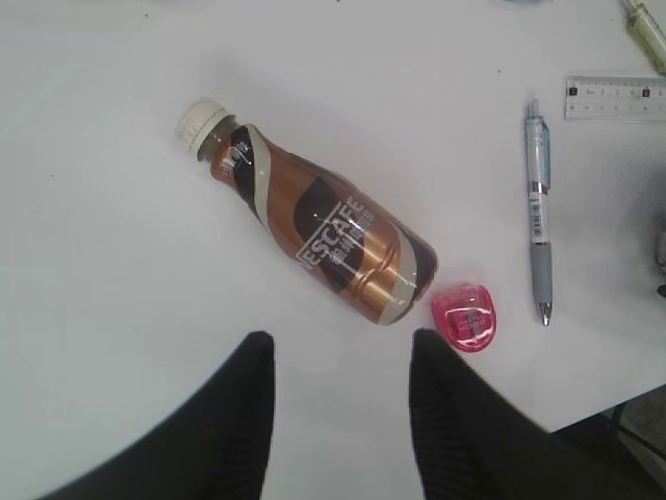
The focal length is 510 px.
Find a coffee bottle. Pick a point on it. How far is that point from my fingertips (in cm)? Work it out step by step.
Where the fingertips would meet: at (343, 368), depth ≈ 12.0 cm
Coffee bottle: at (313, 234), depth ≈ 27.7 cm
Ahead = object depth - fingertip depth = 27.7 - 12.0 = 15.7 cm
Right of the fingertips ≈ -1.3 cm
Down from the fingertips ≈ -3.1 cm
Distance = √(ahead² + right² + down²) = √(15.7² + (-1.3)² + (-3.1)²) = 16.1 cm
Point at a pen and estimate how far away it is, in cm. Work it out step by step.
Position in the image: (538, 223)
Edge pixels: (536, 100), (540, 318)
Size in the image = √((540 - 536)² + (318 - 100)²) = 218 px
Physical size ≈ 14.5 cm
Distance = focal length × physical size / size in the image = 510 × 14.5 / 218 = 33.9 cm
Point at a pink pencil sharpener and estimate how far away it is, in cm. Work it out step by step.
Position in the image: (465, 318)
Edge pixels: (457, 285), (473, 352)
Size in the image = √((473 - 457)² + (352 - 285)²) = 69 px
Physical size ≈ 4.3 cm
Distance = focal length × physical size / size in the image = 510 × 4.3 / 69 = 31.8 cm
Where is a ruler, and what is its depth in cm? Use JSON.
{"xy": [616, 96], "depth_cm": 34.8}
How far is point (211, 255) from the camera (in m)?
0.325
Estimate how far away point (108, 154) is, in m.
0.317
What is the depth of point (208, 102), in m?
0.290
